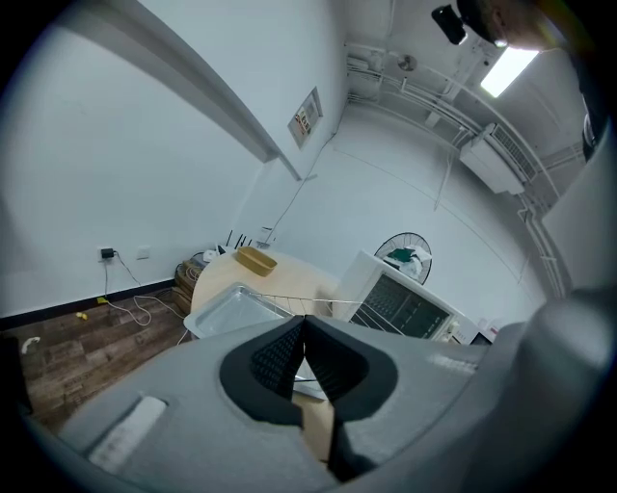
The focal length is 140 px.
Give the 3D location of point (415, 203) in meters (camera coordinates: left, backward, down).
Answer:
(-1.465, -1.631, -0.547)

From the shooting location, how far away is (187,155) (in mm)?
658

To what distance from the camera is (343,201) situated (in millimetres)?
1840

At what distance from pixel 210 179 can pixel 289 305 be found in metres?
1.032

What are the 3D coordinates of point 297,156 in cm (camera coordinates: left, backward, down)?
(8.1, -147.7, -98.4)

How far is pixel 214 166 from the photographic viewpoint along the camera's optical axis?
0.875 metres

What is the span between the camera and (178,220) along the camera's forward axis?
0.827 m

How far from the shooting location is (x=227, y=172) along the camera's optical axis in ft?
3.291

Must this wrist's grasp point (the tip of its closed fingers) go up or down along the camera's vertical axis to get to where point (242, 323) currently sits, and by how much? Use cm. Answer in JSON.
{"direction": "down", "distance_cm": 12.8}

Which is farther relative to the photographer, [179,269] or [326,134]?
[326,134]

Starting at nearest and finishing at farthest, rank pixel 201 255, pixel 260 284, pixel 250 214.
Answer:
1. pixel 260 284
2. pixel 201 255
3. pixel 250 214

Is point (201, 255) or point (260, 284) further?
point (201, 255)

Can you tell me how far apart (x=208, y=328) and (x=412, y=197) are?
2282 mm

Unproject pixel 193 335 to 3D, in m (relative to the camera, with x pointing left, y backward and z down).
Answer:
(0.197, -0.196, 0.162)

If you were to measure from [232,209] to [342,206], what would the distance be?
1.316m

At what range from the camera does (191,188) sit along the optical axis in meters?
0.803

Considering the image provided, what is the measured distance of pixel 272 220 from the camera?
1.836m

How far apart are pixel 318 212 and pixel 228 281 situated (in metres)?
1.654

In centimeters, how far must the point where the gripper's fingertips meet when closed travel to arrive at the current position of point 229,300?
31.7

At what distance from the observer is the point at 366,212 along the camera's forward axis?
178.3 centimetres

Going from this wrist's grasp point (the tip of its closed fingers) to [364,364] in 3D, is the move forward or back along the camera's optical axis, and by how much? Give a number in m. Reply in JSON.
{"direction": "back", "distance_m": 0.058}

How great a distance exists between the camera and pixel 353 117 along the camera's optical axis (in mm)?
1734

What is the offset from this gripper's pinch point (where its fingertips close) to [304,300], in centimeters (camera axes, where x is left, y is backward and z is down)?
(1.0, -42.1, 16.0)

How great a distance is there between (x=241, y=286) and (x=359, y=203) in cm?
179.2

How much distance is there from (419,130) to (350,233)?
1.954 meters

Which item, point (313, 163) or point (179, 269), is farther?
point (313, 163)

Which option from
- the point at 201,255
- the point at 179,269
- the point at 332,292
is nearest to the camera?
the point at 332,292
